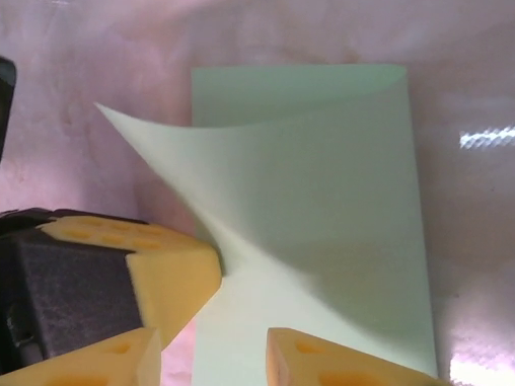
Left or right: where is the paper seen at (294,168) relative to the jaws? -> right
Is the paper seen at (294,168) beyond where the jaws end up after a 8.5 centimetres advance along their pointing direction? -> no
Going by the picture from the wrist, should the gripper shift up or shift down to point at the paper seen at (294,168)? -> up
